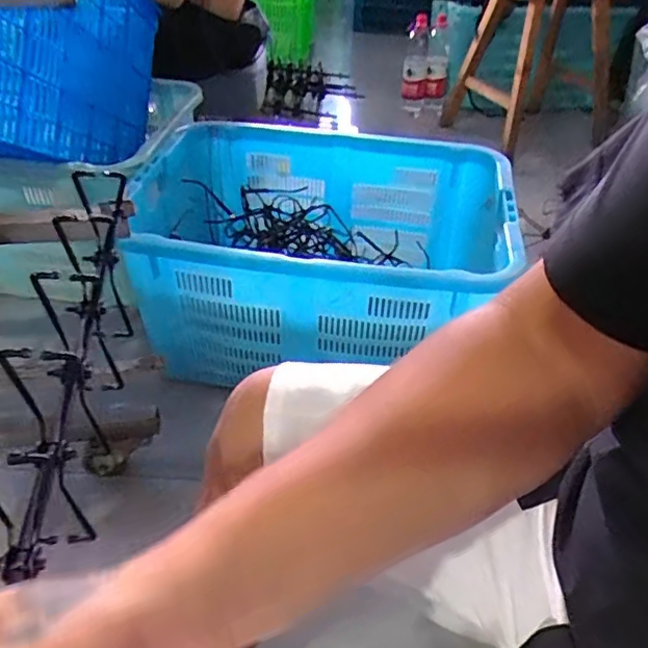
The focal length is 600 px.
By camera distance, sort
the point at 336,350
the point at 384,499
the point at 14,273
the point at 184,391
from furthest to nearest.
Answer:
the point at 14,273, the point at 184,391, the point at 336,350, the point at 384,499

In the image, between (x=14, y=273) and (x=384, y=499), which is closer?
(x=384, y=499)

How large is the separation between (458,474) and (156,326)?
2.838 feet

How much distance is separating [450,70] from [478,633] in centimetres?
197.7

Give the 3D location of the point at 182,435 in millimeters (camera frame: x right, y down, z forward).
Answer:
(-247, 194, 1046)

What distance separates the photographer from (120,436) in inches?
35.17

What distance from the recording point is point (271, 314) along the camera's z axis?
948 mm

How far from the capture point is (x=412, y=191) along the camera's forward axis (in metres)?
1.238

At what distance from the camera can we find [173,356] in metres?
1.106

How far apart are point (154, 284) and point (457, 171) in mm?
631

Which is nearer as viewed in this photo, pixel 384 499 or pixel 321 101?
pixel 384 499

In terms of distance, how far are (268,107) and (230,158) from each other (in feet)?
2.916

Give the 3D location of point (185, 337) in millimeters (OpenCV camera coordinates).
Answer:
(-242, 24, 1049)

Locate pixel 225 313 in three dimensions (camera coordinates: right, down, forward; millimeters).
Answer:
(-160, -17, 970)

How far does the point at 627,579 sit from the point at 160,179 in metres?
1.026

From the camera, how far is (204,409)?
110.4 cm

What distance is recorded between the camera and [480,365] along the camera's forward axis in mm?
301

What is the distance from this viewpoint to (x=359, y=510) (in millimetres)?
273

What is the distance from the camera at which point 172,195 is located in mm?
1157

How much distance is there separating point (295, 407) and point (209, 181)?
78.9cm

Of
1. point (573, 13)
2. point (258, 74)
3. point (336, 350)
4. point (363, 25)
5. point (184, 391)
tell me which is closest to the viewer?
point (336, 350)

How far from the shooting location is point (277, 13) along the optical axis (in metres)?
2.342
